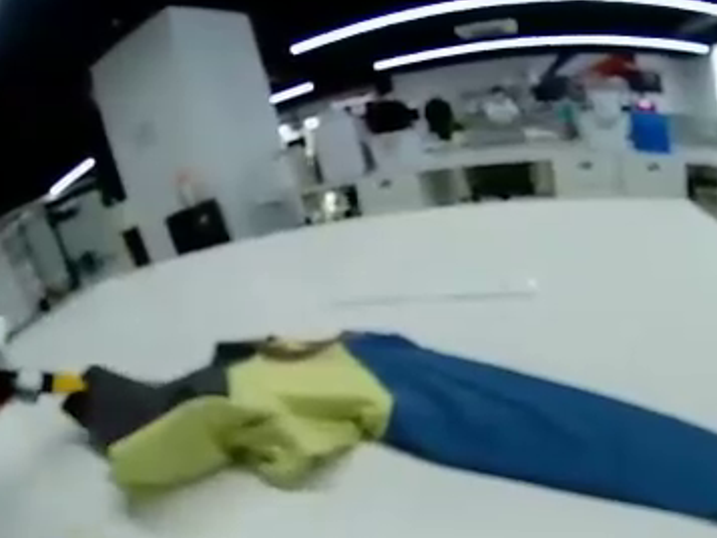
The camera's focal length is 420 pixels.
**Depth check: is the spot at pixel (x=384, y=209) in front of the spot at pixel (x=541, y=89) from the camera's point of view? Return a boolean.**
True

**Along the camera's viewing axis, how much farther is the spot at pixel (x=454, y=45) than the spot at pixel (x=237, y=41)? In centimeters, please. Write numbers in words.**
Two hundred eleven centimetres.

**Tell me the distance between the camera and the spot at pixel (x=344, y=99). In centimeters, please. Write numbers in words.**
Five hundred fifty-nine centimetres.

